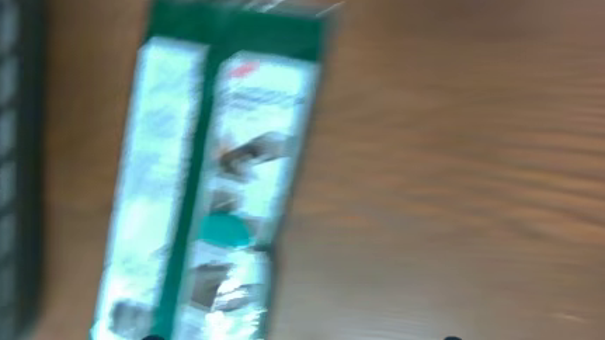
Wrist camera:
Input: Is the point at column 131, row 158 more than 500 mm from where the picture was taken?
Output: no
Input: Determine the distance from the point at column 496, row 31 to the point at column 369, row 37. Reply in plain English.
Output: Straight line: 88 mm.
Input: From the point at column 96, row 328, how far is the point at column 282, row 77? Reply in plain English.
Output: approx 244 mm
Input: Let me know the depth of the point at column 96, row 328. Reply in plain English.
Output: 353 mm, roughly.
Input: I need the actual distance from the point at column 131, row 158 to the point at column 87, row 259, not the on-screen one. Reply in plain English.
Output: Looks like 95 mm.
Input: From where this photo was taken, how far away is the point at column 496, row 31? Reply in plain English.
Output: It's 329 mm away.
